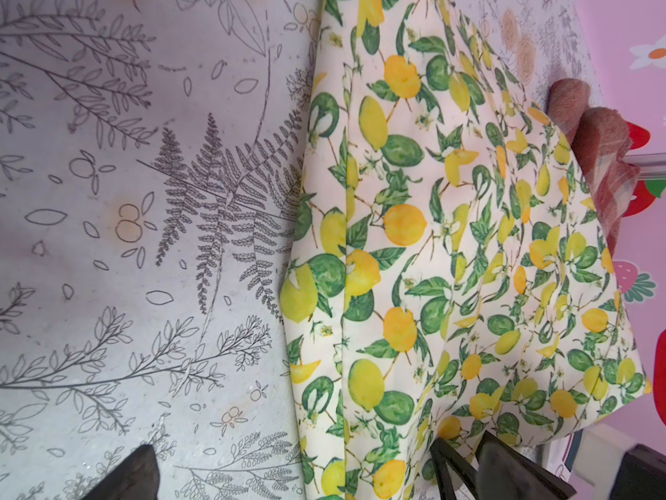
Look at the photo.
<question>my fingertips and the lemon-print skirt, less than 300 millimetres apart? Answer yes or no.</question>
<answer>Yes.</answer>
